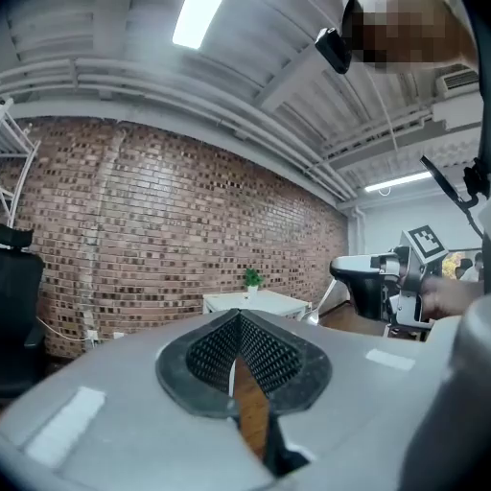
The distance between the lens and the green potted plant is 145.7 centimetres.
